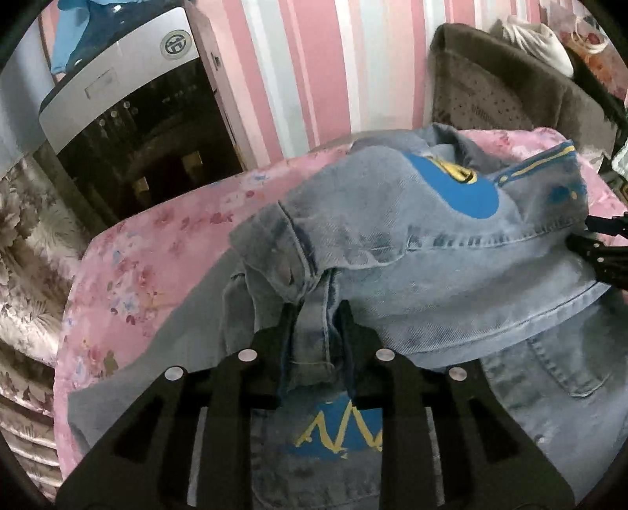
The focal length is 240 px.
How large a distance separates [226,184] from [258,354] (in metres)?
0.268

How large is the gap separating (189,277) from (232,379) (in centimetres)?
17.6

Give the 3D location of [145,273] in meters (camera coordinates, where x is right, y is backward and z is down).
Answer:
(-0.189, -0.224, 0.024)

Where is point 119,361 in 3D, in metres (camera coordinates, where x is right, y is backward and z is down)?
(-0.190, -0.161, 0.108)

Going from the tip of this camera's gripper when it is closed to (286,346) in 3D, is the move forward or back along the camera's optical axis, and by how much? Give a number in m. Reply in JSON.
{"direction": "back", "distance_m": 0.048}

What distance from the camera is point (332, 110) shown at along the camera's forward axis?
664 mm

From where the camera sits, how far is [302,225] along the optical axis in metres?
0.102

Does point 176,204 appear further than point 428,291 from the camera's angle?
Yes

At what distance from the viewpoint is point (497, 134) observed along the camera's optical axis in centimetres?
28.3

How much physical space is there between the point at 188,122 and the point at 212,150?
0.084m

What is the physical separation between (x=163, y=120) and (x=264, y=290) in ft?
1.240

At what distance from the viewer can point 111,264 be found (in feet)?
0.808

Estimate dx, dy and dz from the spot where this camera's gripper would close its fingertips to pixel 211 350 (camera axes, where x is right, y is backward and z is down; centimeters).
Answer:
(-6.4, -0.4, 2.8)

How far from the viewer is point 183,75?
0.254 m

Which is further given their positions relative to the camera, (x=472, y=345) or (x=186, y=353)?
(x=186, y=353)

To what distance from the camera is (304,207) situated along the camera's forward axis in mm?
106

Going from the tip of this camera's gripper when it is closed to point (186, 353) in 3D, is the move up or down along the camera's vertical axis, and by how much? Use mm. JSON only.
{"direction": "down", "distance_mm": 31}

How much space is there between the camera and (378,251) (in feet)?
0.342

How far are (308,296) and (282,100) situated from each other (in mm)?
693

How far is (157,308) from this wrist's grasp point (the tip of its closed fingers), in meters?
0.163

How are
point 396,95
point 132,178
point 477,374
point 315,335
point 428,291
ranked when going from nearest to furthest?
1. point 477,374
2. point 315,335
3. point 428,291
4. point 132,178
5. point 396,95

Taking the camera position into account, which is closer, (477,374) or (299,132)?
(477,374)

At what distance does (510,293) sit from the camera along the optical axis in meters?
0.109

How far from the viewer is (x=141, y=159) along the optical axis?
1.152 feet

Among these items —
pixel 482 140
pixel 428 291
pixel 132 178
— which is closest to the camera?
pixel 428 291

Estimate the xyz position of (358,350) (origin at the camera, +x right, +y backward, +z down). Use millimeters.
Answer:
(15, -78, 34)

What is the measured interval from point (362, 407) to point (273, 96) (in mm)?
735
